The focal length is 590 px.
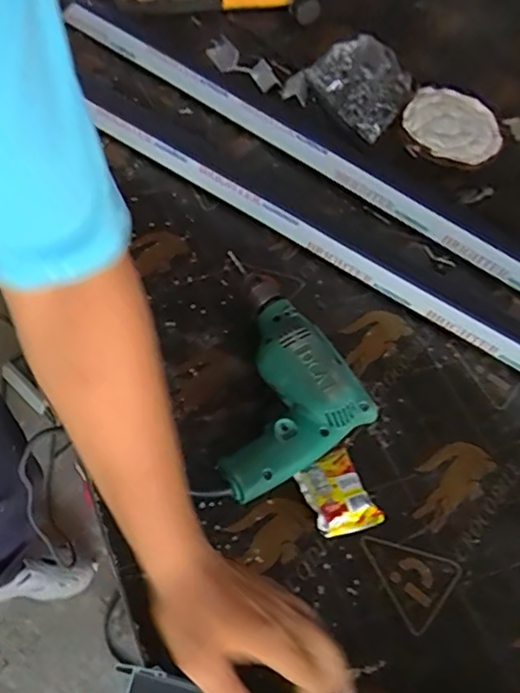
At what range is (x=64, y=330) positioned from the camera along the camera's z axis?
0.335 metres

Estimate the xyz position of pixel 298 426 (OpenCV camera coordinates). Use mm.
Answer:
(31, 74, 540)

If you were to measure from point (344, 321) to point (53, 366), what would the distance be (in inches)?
15.96

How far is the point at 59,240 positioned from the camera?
30.9 cm

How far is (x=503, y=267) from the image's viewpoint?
0.753 meters

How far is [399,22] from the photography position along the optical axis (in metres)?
1.133

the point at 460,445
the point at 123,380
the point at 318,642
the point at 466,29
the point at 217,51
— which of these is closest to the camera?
the point at 123,380

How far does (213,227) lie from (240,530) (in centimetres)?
37.0

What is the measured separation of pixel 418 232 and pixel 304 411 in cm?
33.1

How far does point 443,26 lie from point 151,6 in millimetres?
508

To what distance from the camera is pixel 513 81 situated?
1110 millimetres

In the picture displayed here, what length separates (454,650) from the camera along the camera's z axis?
497 millimetres

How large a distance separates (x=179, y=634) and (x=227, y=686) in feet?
0.153

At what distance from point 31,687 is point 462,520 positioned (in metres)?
0.906

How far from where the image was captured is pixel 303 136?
77.9 cm

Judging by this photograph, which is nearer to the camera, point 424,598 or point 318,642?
point 318,642

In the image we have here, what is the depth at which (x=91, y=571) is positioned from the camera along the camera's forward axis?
115.0cm

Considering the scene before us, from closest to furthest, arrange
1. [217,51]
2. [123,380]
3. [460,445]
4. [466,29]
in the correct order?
[123,380], [460,445], [217,51], [466,29]

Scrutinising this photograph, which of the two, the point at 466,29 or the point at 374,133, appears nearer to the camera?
the point at 374,133

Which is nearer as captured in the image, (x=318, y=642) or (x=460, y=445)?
(x=318, y=642)

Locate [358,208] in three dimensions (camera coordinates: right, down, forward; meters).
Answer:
(0.112, -0.163, 0.784)

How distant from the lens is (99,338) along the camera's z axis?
337mm

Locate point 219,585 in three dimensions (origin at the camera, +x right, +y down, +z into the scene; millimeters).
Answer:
(-27, 155, 365)
